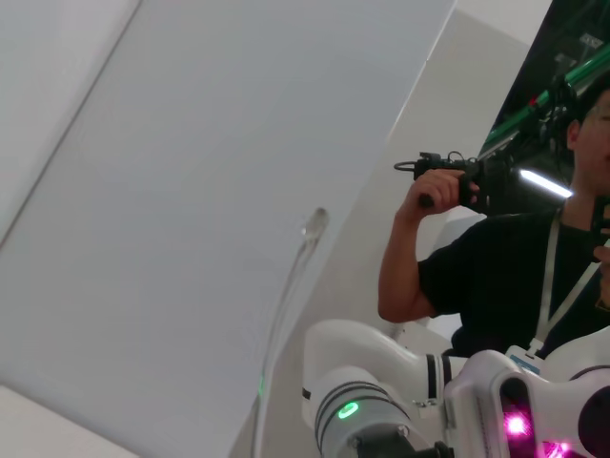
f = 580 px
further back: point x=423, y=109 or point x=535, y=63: point x=535, y=63
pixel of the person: x=506, y=257
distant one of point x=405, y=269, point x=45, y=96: point x=405, y=269
